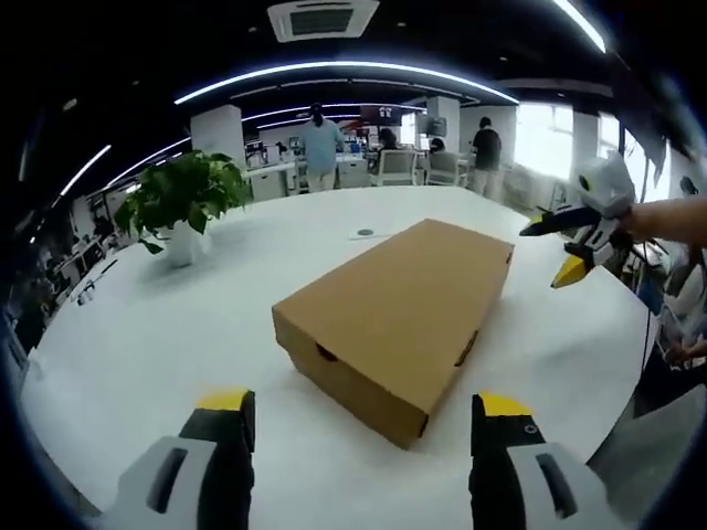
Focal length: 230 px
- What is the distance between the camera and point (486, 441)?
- about 64 millimeters
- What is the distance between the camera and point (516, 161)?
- about 3497 millimeters
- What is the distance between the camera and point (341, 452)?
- about 170 millimeters
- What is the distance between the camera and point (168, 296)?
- about 373 millimeters
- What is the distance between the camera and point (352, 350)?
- about 155 millimeters
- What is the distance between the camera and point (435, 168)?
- about 2800 millimeters
